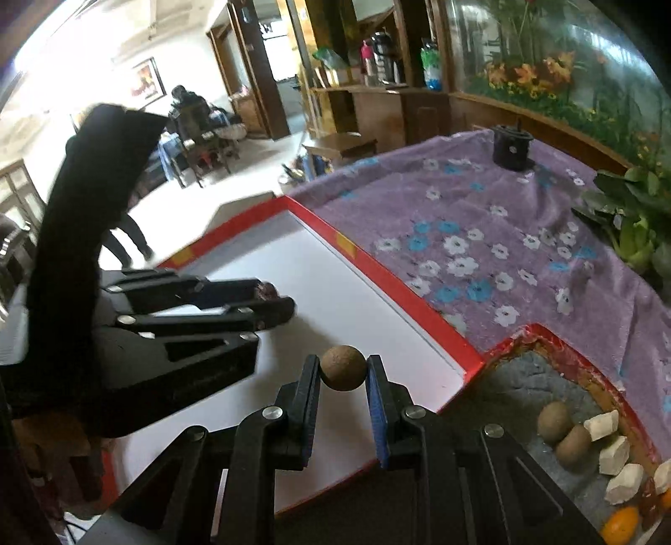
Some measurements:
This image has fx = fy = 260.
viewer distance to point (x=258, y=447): 6.2 cm
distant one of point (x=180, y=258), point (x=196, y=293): point (x=180, y=258)
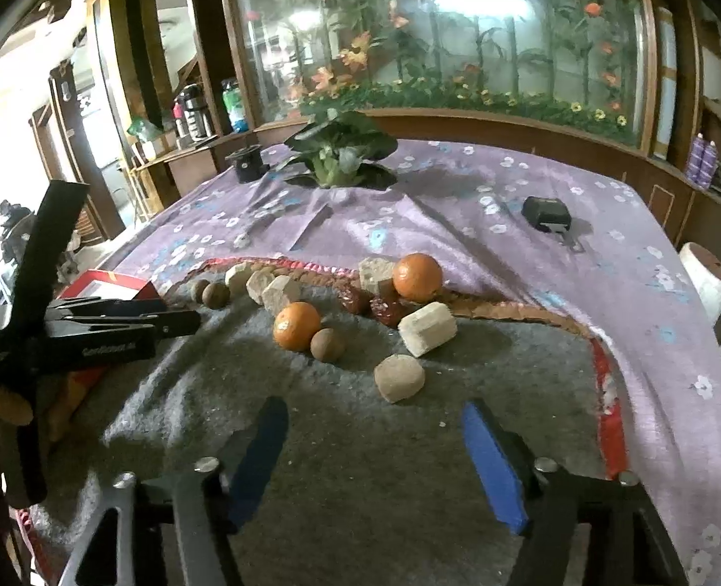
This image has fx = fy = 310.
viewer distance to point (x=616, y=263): 24.0 cm
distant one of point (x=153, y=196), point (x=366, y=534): point (x=153, y=196)
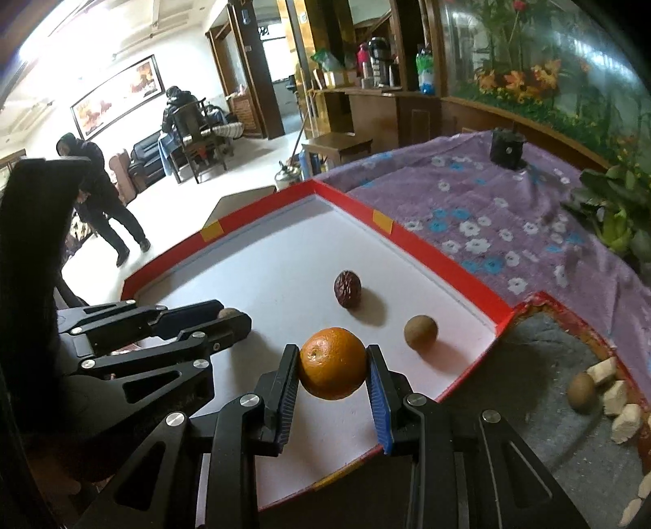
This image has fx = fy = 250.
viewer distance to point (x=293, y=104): 322.2 cm
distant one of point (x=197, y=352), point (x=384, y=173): point (x=384, y=173)
